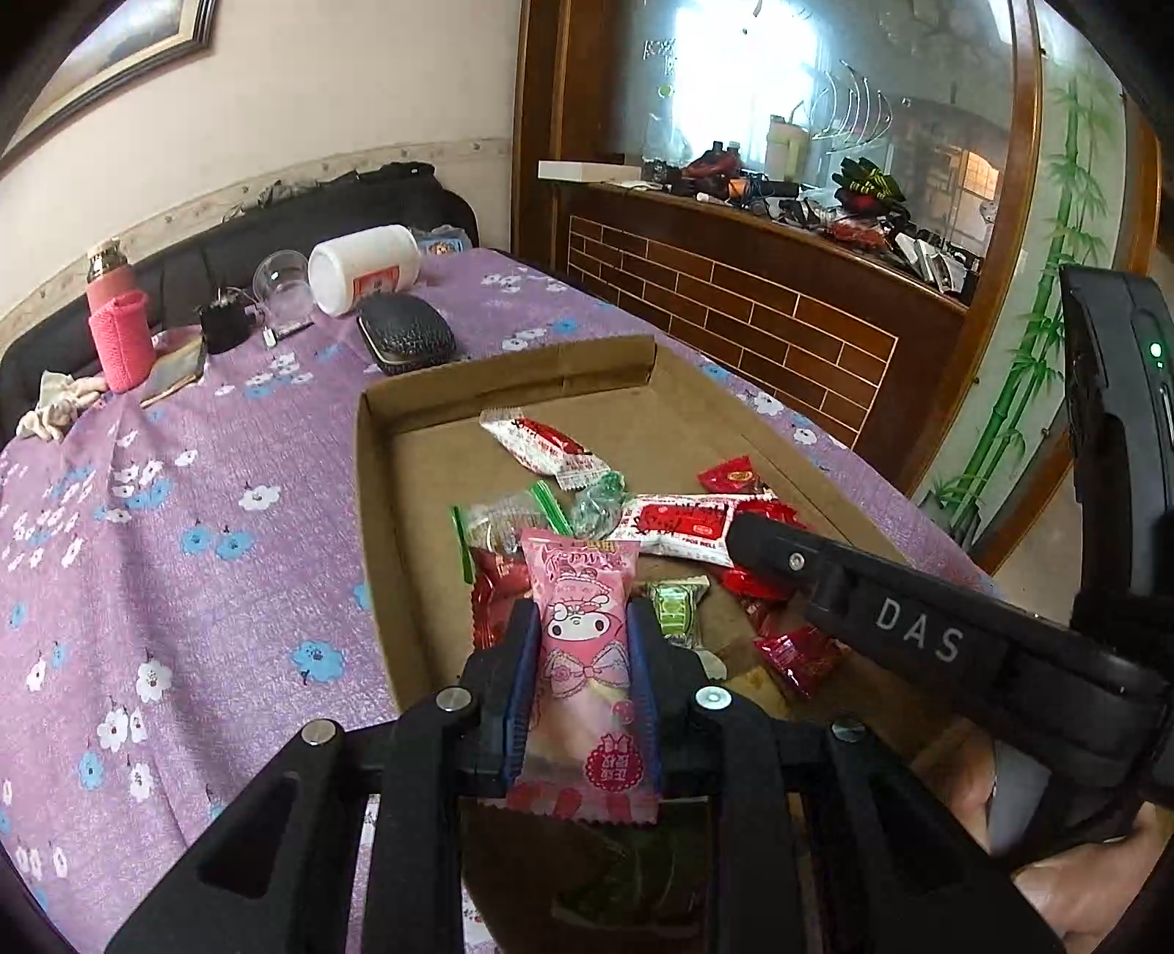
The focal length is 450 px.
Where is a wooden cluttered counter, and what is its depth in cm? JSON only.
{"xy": [771, 294], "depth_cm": 76.9}
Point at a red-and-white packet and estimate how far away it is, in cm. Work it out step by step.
Location: (544, 441)
Edges: (528, 469), (553, 428)
Span in the image = sqrt((553 - 528)^2 + (469 - 428)^2) = 48 px
Real span: about 2.6 cm
Distance = focal length * real span / span in the image = 450 * 2.6 / 48 = 24.4 cm
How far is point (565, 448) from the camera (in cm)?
23.3
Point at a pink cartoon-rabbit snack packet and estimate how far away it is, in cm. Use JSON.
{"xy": [584, 661], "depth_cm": 10.6}
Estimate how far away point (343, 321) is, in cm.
40.2
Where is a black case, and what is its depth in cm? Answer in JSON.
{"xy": [408, 338], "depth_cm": 30.1}
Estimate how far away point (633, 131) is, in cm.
107.3
